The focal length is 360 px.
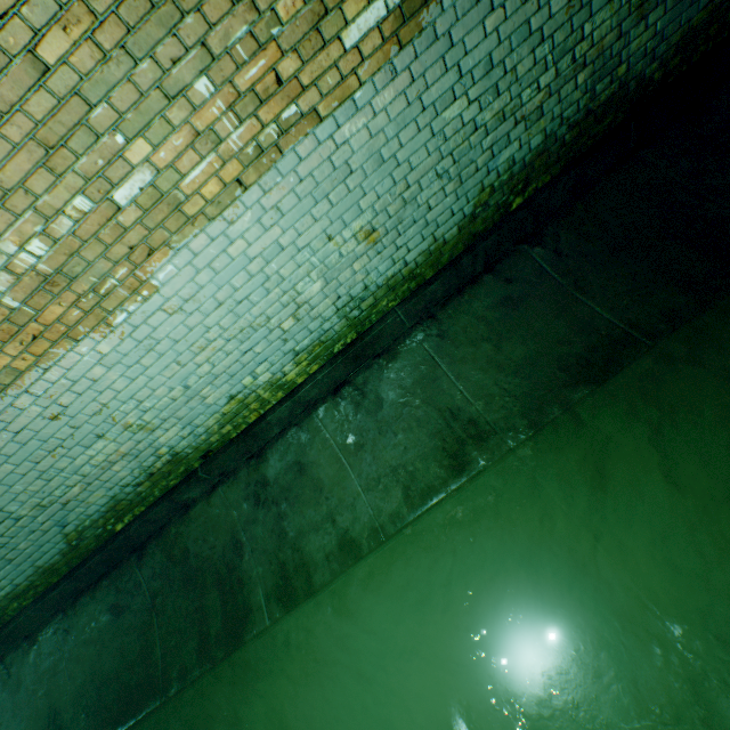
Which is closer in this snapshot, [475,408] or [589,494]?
[589,494]

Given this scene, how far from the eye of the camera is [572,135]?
3047 mm

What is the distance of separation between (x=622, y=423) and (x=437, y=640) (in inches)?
79.1

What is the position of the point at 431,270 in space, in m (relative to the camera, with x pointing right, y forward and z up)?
(0.61, 3.34, 0.86)

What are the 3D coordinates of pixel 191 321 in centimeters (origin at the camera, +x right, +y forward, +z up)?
(-130, 273, 33)

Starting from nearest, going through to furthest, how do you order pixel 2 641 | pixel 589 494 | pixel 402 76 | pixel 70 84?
1. pixel 70 84
2. pixel 402 76
3. pixel 589 494
4. pixel 2 641

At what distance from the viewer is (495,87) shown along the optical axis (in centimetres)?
256

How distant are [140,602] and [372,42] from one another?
16.9 feet

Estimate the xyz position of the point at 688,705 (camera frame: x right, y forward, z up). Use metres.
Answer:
(1.64, 1.85, -1.73)

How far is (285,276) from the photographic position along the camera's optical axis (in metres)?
2.81

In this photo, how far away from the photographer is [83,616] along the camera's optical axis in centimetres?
389

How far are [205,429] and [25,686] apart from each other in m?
3.62

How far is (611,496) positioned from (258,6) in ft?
11.5

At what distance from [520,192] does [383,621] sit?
3.68 m

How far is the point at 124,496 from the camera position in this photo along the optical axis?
3551 mm

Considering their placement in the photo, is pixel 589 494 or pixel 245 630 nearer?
pixel 589 494

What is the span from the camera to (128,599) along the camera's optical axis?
379cm

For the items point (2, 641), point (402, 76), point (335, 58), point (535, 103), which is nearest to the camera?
point (335, 58)

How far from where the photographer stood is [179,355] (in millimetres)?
2863

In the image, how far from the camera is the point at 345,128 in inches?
92.1

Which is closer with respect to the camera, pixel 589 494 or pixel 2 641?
pixel 589 494

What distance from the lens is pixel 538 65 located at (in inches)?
102

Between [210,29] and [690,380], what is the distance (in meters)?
3.59
